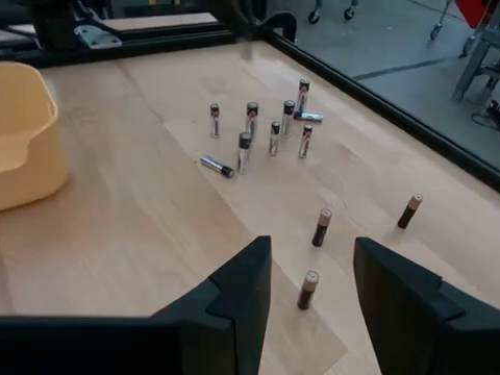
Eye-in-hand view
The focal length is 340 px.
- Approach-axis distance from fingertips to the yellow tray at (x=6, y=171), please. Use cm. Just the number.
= 16.7
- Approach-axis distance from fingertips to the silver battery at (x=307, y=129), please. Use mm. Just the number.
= 294
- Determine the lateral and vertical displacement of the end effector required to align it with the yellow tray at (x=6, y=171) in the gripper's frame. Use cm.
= 23.9 to the left, 2.9 down
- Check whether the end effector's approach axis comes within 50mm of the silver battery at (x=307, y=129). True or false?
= true
